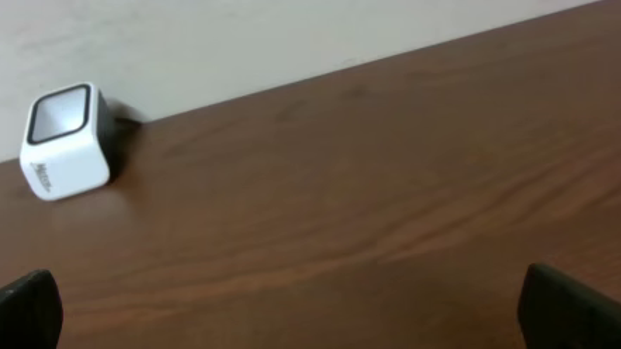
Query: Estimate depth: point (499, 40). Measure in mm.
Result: 561
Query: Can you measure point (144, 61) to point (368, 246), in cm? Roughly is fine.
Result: 39
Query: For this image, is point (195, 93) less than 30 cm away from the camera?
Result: No.
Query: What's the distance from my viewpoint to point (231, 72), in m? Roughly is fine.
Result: 0.58
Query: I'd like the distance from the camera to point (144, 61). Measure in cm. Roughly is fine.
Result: 56
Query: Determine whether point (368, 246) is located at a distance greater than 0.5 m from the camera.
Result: No.
